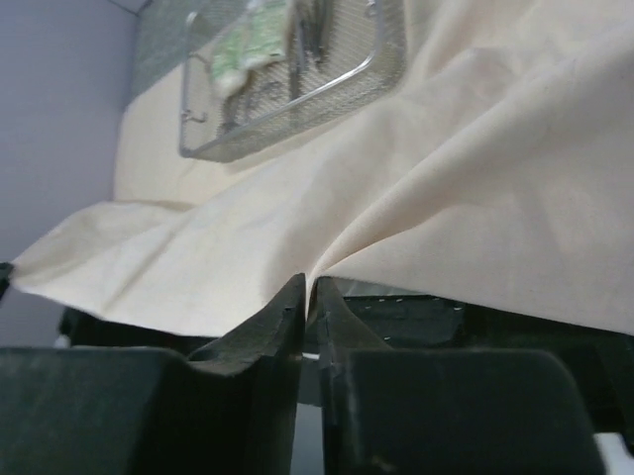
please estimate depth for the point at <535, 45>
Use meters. Estimated at 0.317m.
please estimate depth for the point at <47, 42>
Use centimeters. Estimated at 83.2cm.
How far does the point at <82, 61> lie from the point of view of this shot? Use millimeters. Estimated at 883mm.
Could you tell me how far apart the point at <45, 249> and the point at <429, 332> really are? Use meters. ~0.556m
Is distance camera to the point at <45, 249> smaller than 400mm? No.
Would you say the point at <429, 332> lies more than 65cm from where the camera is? No.
